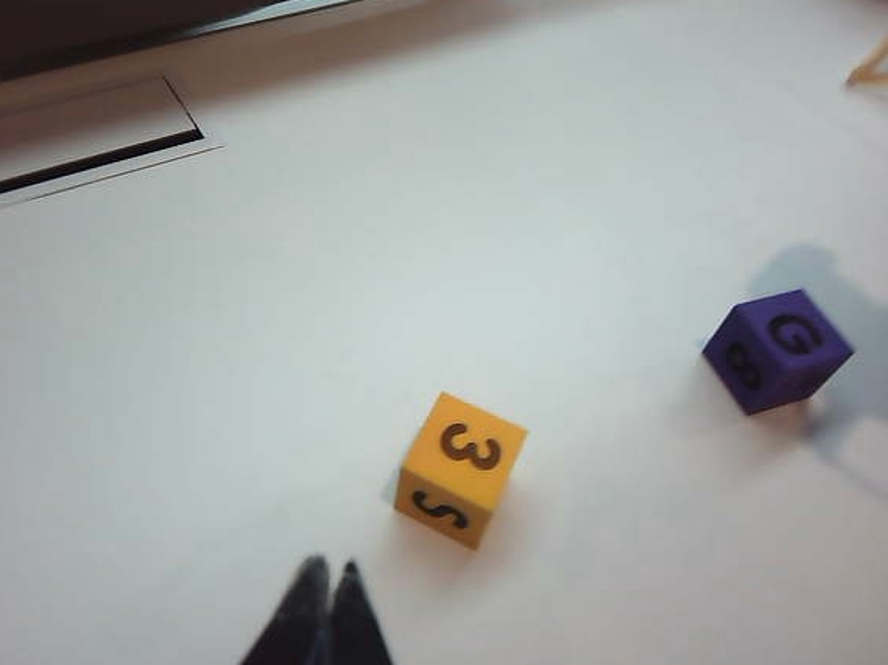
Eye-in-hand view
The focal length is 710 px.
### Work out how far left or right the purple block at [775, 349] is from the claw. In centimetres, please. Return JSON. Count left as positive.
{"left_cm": -22.4}

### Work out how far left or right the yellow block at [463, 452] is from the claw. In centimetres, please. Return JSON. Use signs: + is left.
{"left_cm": -3.8}

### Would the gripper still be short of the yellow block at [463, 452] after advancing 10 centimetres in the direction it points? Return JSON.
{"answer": true}

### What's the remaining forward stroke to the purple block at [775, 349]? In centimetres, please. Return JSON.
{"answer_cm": 28.9}

